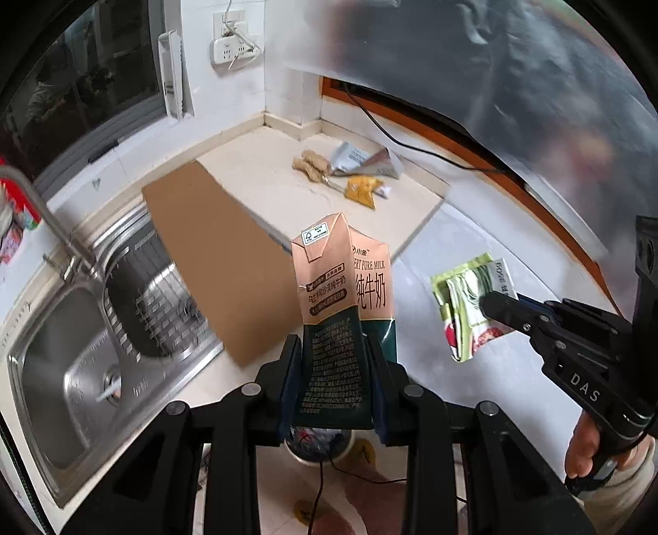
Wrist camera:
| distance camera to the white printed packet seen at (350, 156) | 53 cm |
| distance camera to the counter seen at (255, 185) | 48 cm |
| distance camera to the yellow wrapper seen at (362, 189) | 44 cm |
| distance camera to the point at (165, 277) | 37 cm |
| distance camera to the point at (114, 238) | 39 cm |
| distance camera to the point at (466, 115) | 32 cm |
